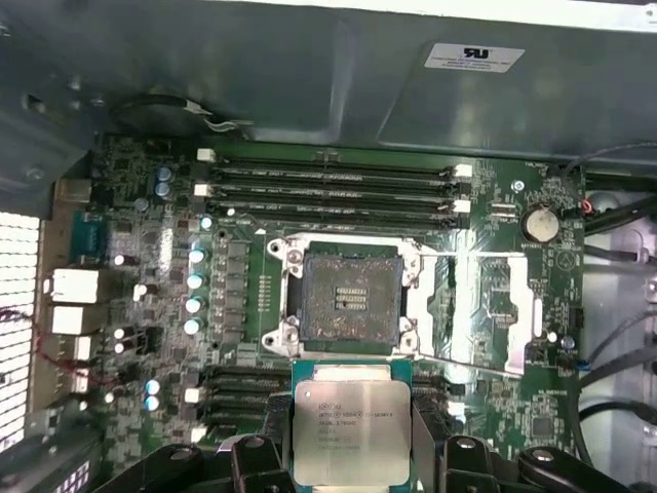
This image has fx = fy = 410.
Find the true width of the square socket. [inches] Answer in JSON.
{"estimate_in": 2.3}
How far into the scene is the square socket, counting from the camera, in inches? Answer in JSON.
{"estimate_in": 9.6}
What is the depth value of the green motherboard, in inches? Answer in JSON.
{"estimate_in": 9.5}
